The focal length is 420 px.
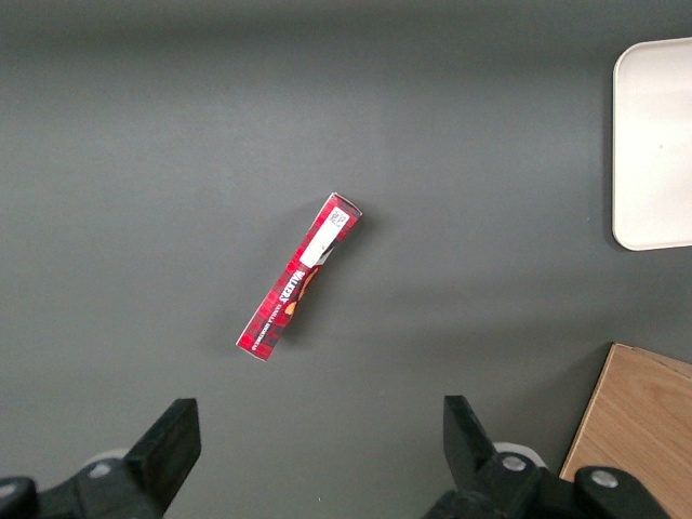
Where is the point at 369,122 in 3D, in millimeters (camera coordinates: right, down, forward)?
(26, -185, 544)

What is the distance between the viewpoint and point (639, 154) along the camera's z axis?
55.6 centimetres

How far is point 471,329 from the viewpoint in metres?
0.586

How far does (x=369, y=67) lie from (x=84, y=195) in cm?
40.8

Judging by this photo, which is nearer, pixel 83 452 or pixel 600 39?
pixel 600 39

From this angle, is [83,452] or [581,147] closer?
[581,147]

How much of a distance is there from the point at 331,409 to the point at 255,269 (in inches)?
8.91

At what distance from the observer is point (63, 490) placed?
0.315ft

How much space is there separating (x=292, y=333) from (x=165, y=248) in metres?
0.207

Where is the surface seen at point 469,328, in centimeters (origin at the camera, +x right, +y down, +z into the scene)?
(16.9, 8.8, 58.6)

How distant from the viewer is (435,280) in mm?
575

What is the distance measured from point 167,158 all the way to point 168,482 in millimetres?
509

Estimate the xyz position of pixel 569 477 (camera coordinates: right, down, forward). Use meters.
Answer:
(0.316, 0.305, 0.598)

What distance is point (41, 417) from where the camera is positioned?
23.43 inches

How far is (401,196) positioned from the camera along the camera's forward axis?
1.829ft

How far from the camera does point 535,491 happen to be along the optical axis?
0.303 ft

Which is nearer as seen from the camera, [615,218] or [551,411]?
[615,218]

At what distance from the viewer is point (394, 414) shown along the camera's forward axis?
1.978ft

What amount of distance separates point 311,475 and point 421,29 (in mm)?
630

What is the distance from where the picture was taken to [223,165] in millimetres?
549

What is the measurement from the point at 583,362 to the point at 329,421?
14.65 inches
